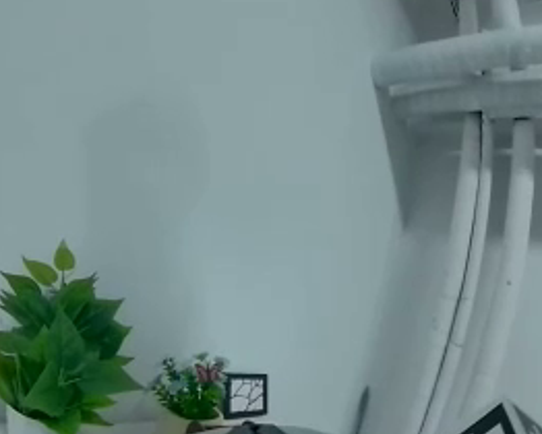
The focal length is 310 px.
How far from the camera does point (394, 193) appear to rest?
4.393ft

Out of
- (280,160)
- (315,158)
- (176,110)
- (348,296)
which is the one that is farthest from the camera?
(348,296)

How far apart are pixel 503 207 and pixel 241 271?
103.8 cm

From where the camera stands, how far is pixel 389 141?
51.43 inches

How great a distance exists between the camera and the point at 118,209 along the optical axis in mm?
530

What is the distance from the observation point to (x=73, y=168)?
0.472 metres

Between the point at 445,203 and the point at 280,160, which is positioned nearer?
the point at 280,160

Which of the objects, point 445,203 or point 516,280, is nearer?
point 516,280

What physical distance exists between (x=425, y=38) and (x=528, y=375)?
5.661 ft

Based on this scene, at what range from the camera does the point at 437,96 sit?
1204 mm

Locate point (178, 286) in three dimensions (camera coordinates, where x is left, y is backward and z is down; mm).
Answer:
(190, -614, 140)

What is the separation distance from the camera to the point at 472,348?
91.3 centimetres

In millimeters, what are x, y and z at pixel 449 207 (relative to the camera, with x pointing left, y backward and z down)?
(-824, -1365, -65)

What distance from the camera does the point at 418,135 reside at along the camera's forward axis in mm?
1528

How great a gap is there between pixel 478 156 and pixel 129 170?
121.6cm

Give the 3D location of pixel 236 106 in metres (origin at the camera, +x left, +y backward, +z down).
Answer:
(0.076, -0.723, -0.258)

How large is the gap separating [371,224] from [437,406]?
2.317 feet

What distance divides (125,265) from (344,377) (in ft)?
3.162

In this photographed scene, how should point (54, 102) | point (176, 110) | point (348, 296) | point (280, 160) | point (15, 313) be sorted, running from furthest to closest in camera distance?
1. point (348, 296)
2. point (280, 160)
3. point (176, 110)
4. point (54, 102)
5. point (15, 313)

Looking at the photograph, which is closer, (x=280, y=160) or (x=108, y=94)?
(x=108, y=94)

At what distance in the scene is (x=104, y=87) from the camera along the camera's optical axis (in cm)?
50.9

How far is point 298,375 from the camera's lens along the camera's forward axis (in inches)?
35.53

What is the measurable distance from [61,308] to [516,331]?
141.7 cm
